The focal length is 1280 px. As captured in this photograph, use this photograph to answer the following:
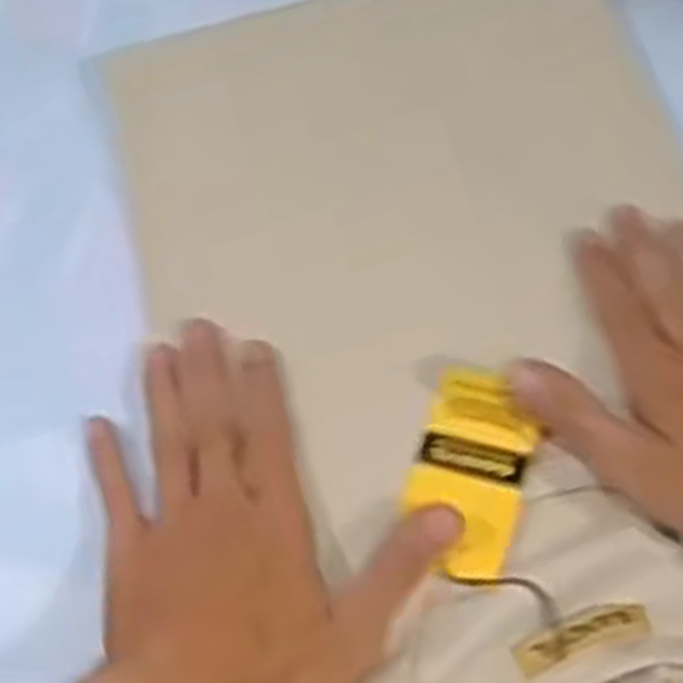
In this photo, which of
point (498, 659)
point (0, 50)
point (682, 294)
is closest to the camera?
point (498, 659)

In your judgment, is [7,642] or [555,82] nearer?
[7,642]

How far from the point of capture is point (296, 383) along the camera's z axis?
604 millimetres

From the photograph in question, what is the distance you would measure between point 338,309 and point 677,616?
0.205 meters

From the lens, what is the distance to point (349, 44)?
1.953ft

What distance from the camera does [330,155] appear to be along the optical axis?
603 mm

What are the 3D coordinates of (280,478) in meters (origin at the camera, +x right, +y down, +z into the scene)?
(-0.025, 0.056, 0.535)

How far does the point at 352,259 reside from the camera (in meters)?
0.608

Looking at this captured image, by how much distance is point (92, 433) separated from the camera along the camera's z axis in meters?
0.546

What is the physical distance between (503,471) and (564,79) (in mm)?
189

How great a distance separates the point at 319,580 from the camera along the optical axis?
513mm

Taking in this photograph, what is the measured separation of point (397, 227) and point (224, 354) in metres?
0.108

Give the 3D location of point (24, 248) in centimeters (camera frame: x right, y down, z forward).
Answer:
(-15.0, -4.4, 60.1)

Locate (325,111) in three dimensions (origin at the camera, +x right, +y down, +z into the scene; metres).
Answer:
(-0.008, -0.109, 0.600)

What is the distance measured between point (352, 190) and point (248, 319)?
0.258 ft

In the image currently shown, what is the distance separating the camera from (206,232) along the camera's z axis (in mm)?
598

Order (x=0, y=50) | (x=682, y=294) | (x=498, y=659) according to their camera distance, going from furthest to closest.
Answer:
(x=0, y=50)
(x=682, y=294)
(x=498, y=659)

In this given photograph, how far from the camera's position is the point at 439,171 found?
0.605 meters

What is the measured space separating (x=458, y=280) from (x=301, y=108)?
0.110 meters

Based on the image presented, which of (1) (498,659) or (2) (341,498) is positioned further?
(2) (341,498)

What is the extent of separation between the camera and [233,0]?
2.193 feet

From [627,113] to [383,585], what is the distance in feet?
0.818
